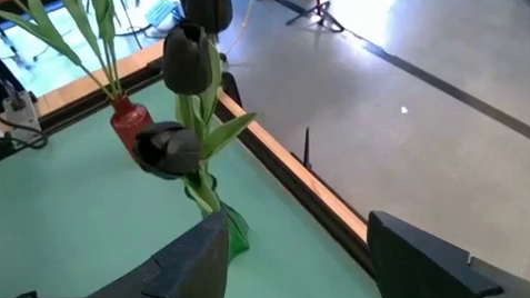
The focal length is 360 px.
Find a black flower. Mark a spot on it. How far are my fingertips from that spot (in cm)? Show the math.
Where the fingertips would meet: at (307, 225), depth ≈ 10.9 cm
Black flower: at (168, 147), depth ≈ 18.5 cm
Ahead = object depth − fingertip depth = 18.5 − 10.9 = 7.6 cm
Right of the fingertips ≈ -6.4 cm
Down from the fingertips ≈ -2.7 cm
Distance = √(ahead² + right² + down²) = √(7.6² + (-6.4)² + (-2.7)²) = 10.3 cm
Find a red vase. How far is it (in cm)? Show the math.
Location: (130, 118)
Opposite edges: (116, 133), (148, 112)
Apparent span = √((148 − 116)² + (133 − 112)²) = 38 px
Physical span ≈ 5.7 cm
Distance = focal length × physical span / apparent span = 360 × 5.7 / 38 = 54.0 cm
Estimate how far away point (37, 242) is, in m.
0.526
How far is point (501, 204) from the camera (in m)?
1.409
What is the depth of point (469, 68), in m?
1.958
